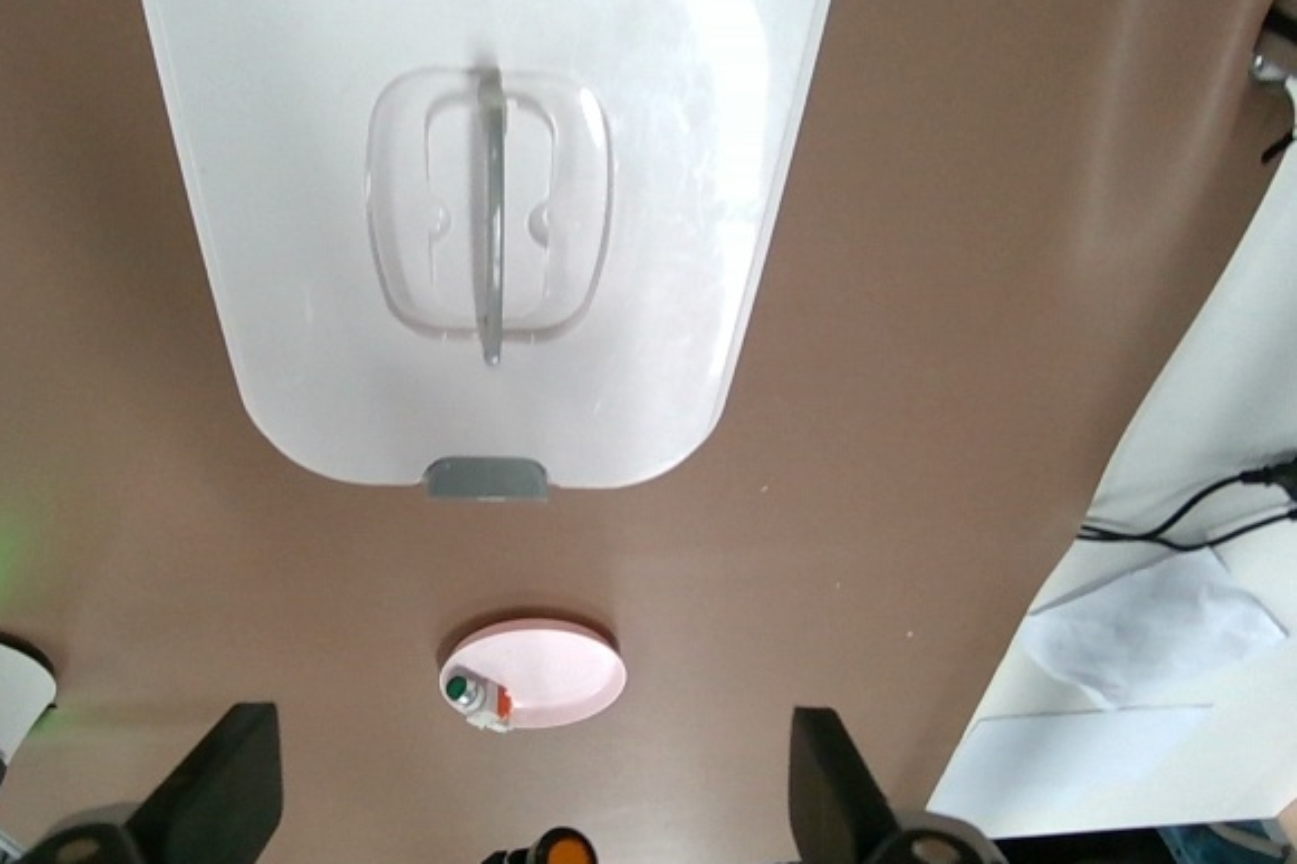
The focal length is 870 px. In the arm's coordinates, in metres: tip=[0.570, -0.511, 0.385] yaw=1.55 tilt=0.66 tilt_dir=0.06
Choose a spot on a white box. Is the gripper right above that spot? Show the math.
White box: pixel (481, 16)
Where the gripper would land: (519, 173)
Error right in the picture: about -0.009 m
Error up in the picture: about 0.060 m
Picture right, in the arm's axes = (cos(yaw), sin(yaw)) = (cos(1.55), sin(1.55)) = (0.021, 1.000)
Picture up, in the arm's axes = (-sin(yaw), cos(yaw)) = (-1.000, 0.021)
Move = error right * picture right + error up * picture up = -0.009 * (0.021, 1.000) + 0.060 * (-1.000, 0.021) = (-0.060, -0.008) m
New position = tip + move = (0.570, -0.511) + (-0.060, -0.008) = (0.510, -0.519) m
Distance to move = sqrt((-0.060)^2 + (-0.008)^2) = 0.061 m
Lined up (within 0.02 m)? 0.061 >= 0.02, so no
